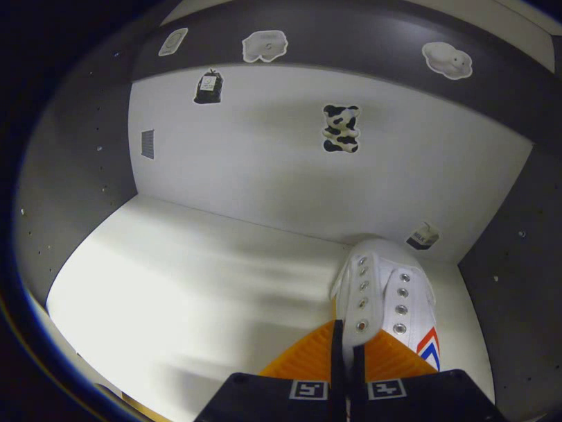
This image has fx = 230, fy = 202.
Measured from the camera, the spot at pixel (294, 314) is 17.9 centimetres away.
The direct distance between the spot at pixel (294, 314) and the spot at pixel (378, 312) works out to 9.0 centimetres.
Between the spot at pixel (331, 114) and the spot at pixel (372, 348), the one lying at greater depth is the spot at pixel (331, 114).
The spot at pixel (249, 323) lies at roughly 16.9 centimetres from the camera.
Out of the spot at pixel (451, 287) and the spot at pixel (378, 312), the one further from the camera is the spot at pixel (451, 287).
Going straight from the spot at pixel (451, 287) to the spot at pixel (249, 323) covers 23.0 centimetres.
The distance from the camera to the spot at pixel (288, 223) is 26.7 centimetres.
